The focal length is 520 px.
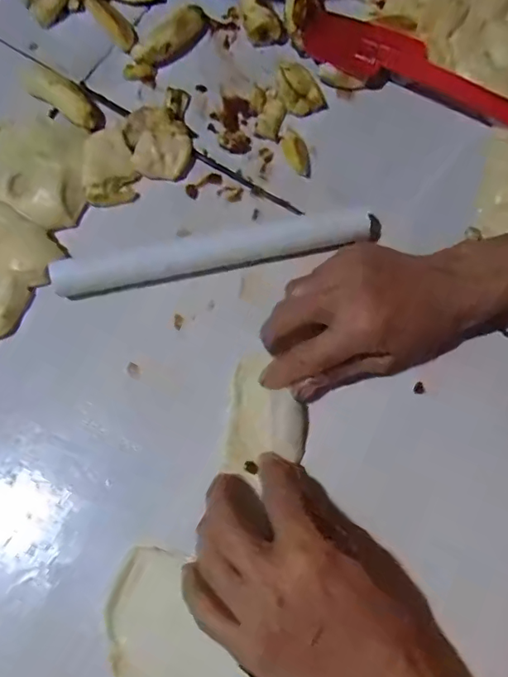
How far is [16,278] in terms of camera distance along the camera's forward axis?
0.373 m

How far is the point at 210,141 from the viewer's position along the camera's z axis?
1.383 feet

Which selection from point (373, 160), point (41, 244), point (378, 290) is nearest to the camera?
point (378, 290)

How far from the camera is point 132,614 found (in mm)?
321

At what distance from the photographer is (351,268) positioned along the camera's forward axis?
325 millimetres

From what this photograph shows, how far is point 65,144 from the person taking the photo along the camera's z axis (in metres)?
0.389

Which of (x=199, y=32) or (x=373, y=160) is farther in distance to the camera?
(x=373, y=160)

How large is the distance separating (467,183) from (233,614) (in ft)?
1.628

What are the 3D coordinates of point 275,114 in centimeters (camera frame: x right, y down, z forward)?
(1.8, -18.1, 42.1)

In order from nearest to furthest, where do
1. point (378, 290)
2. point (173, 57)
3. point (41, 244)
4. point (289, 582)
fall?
point (289, 582) → point (378, 290) → point (41, 244) → point (173, 57)

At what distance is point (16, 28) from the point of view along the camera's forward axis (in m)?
0.453

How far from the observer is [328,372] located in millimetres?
333

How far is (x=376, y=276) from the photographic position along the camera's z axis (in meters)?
0.319

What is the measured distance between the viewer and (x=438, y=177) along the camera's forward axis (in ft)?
1.897

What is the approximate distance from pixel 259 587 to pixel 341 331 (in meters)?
0.149

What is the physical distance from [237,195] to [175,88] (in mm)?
106

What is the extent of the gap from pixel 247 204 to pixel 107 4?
22.5 cm

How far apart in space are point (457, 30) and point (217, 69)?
0.206 metres

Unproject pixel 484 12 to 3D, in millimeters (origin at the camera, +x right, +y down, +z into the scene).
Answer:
(198, -280, 446)

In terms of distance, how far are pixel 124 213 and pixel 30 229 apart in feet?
0.227

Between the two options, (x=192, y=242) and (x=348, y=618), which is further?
(x=192, y=242)

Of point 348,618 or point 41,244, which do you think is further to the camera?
point 41,244

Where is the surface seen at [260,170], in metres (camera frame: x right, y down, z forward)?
(0.005, -0.134, 0.415)
